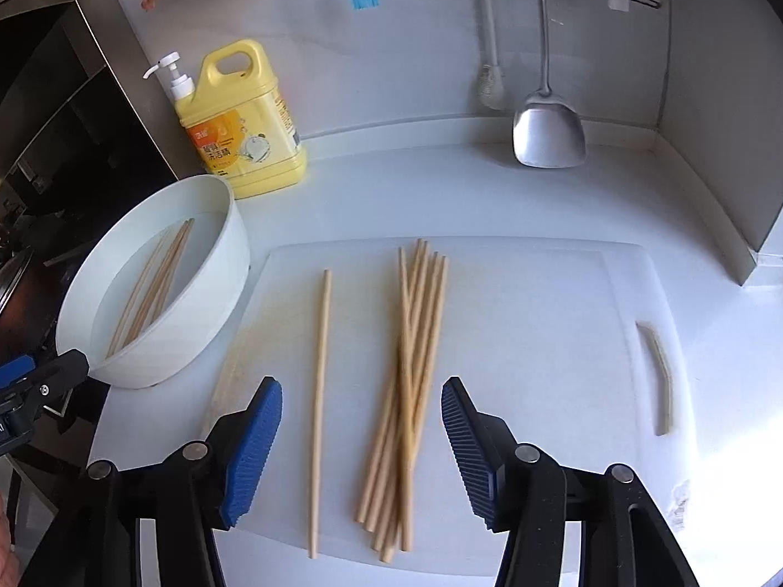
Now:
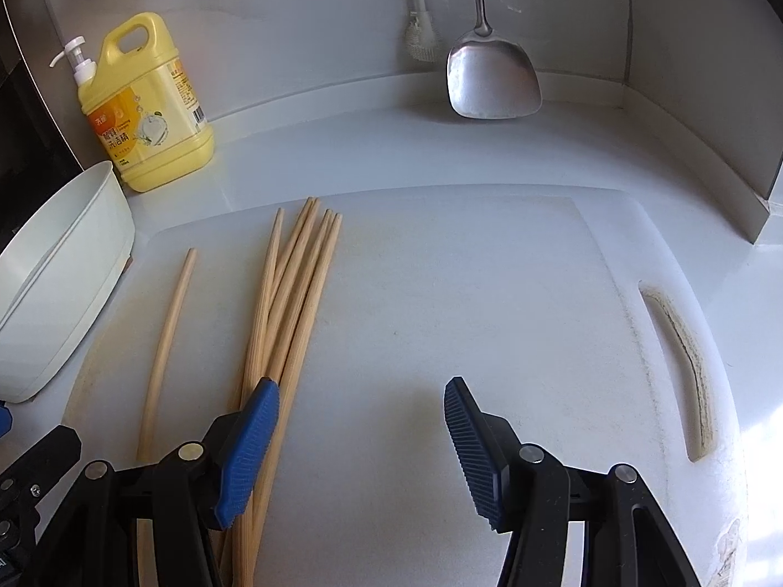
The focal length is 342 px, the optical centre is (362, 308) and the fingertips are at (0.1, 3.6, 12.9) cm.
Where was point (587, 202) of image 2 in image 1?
[612, 256]
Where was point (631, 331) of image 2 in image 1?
[627, 355]
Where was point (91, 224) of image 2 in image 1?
[229, 237]
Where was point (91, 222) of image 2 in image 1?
[229, 235]
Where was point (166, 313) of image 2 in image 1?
[314, 321]
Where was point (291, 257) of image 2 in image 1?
[416, 290]
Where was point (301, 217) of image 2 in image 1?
[417, 257]
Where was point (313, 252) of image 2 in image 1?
[432, 287]
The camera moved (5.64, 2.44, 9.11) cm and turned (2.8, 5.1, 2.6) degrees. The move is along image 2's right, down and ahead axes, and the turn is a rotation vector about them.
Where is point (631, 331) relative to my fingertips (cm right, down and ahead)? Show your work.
Match in image 1: (627, 355)
Lens distortion: too large to triangulate
Depth by eye ≈ 12.3 cm
Right of the camera ≈ 12.7 cm
Down from the camera ≈ 1.1 cm
Offset = (right, down, depth) - fingertips = (12.7, 1.1, 12.3) - (0.1, 3.6, 12.9) = (12.6, -2.5, -0.6) cm
If I closed now, would that point be between the fingertips? no
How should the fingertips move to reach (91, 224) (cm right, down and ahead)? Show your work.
Match in image 1: (229, 237)
Lens distortion: too large to triangulate
Depth by eye ≈ 19.5 cm
Right of the camera ≈ -20.9 cm
Down from the camera ≈ -6.4 cm
Offset = (right, down, depth) - fingertips = (-20.9, -6.4, 19.5) - (0.1, 3.6, 12.9) = (-21.0, -10.0, 6.6) cm
If I closed now, would that point be between the fingertips? no
